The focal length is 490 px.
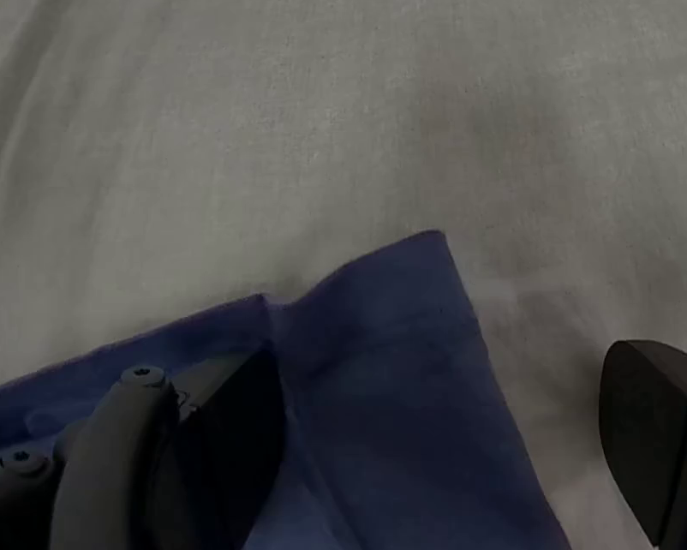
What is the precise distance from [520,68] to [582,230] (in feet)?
0.17

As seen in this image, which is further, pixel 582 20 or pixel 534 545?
pixel 582 20

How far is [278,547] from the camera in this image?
11.1 cm

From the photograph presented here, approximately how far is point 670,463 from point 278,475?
87 mm

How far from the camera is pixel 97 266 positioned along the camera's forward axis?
13.8 cm

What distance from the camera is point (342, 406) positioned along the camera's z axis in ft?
0.37

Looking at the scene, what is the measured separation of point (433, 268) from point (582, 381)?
42 millimetres

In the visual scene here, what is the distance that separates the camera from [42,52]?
185mm

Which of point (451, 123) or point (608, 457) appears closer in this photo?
point (608, 457)

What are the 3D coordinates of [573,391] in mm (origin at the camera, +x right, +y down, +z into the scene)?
(47, 27, 97)

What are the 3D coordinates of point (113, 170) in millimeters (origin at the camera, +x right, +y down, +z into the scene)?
(-76, -29, 148)

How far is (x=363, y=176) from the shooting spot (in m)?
0.12

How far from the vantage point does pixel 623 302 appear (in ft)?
0.32

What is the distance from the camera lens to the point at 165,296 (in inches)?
5.07

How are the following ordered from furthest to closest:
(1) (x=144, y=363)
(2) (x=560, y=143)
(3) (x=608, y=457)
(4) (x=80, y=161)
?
1. (4) (x=80, y=161)
2. (1) (x=144, y=363)
3. (2) (x=560, y=143)
4. (3) (x=608, y=457)

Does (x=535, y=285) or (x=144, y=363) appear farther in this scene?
(x=144, y=363)

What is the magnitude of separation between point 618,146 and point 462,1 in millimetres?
70

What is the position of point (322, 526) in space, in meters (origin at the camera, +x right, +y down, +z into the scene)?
(-0.007, 0.060, 0.110)

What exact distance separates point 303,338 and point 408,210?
0.04 m

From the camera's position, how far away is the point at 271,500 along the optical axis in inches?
4.60

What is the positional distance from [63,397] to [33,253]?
0.154ft

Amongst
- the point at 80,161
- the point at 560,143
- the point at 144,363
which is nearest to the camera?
the point at 560,143

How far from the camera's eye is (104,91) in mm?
162
